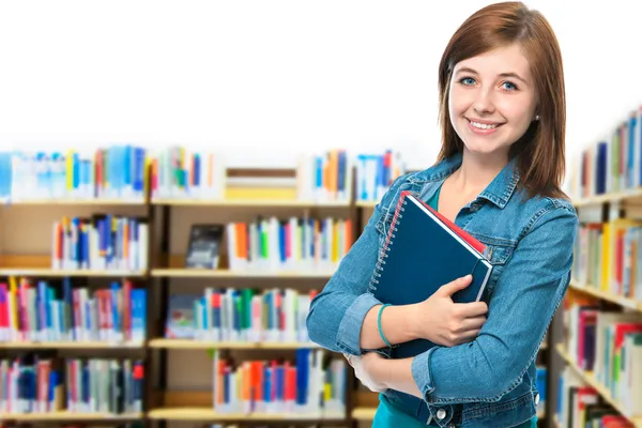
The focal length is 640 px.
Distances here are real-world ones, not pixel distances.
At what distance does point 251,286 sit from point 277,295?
1.48ft

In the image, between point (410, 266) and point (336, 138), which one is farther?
point (336, 138)

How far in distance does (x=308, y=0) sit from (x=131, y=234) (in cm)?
176

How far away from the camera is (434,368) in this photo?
880 mm

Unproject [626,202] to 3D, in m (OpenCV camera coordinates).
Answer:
(1.62, -0.06, 3.39)

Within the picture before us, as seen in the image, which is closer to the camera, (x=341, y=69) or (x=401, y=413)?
(x=401, y=413)

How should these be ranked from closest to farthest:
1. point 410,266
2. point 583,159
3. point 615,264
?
point 410,266 < point 615,264 < point 583,159

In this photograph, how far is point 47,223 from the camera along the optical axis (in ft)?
13.0

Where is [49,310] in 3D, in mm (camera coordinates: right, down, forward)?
(-1493, 533, 3521)

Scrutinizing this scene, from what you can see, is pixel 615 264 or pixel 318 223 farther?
pixel 318 223

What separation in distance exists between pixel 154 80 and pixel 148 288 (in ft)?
4.26

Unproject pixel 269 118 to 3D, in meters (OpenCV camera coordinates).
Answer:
(-0.32, -0.59, 3.96)

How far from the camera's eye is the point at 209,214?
397 centimetres

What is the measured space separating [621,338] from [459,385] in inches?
76.1

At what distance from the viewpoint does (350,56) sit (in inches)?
155

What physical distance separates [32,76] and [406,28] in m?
2.31

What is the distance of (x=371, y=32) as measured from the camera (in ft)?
12.9

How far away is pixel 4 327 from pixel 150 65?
1739mm

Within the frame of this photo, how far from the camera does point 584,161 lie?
11.1 feet

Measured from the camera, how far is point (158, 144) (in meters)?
3.95

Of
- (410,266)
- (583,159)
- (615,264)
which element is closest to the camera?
(410,266)

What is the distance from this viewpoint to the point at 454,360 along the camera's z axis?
2.87 feet

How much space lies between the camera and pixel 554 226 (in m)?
0.90
